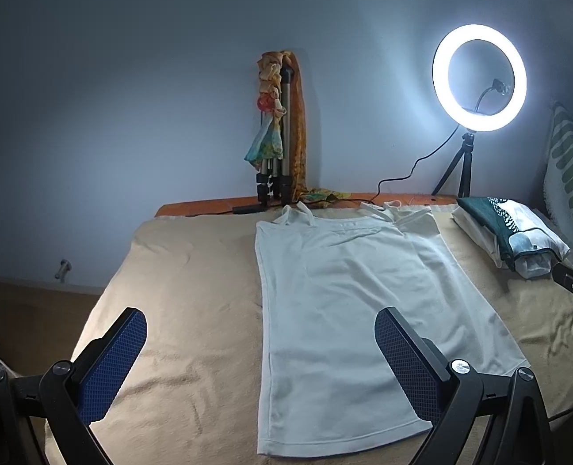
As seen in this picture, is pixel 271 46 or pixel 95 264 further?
pixel 95 264

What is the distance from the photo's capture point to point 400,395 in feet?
0.78

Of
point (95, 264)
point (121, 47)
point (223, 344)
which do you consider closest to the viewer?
point (223, 344)

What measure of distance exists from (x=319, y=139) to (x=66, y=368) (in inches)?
23.65

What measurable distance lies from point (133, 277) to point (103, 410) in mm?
380

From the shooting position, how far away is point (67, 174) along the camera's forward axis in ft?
1.82

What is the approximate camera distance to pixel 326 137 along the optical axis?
1.905 feet

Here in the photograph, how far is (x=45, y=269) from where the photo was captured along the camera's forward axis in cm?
73.0

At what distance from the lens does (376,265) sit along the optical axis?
0.42m

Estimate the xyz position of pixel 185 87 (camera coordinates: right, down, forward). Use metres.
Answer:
(-0.210, -0.311, 0.491)

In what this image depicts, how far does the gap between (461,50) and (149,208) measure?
34.47 inches

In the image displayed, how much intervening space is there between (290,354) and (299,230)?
0.812 ft

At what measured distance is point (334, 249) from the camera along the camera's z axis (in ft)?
1.48

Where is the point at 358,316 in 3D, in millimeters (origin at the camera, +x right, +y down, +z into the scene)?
(96, 109, 336)

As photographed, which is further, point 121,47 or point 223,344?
point 121,47

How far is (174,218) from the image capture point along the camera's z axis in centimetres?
54.0

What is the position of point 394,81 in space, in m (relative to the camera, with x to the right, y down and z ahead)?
(0.250, -0.335, 0.510)

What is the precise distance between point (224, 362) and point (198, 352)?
0.114 ft

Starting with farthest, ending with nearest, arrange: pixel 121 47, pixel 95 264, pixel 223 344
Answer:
pixel 95 264
pixel 121 47
pixel 223 344

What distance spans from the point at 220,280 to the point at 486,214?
0.52 m

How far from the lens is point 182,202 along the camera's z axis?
25.11 inches

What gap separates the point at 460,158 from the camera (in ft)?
1.91

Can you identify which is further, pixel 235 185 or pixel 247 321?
pixel 235 185
